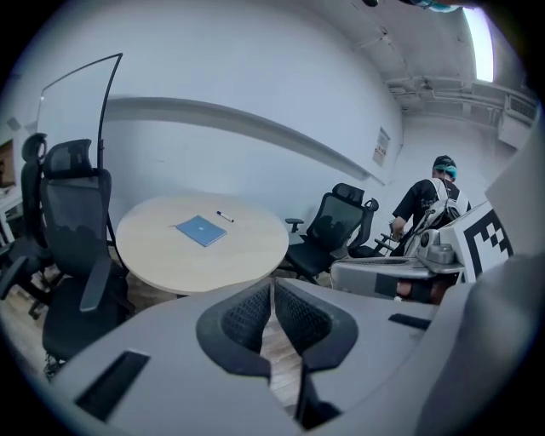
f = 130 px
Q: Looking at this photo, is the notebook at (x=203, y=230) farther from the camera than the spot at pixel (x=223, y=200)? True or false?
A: false
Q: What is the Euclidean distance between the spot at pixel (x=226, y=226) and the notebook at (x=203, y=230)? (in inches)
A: 5.2 inches
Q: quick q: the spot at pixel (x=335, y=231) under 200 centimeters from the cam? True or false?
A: true
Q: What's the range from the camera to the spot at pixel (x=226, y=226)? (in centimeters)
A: 70.2 centimeters
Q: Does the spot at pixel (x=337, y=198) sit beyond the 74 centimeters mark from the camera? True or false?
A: true
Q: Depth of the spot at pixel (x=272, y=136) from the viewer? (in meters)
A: 1.133 meters
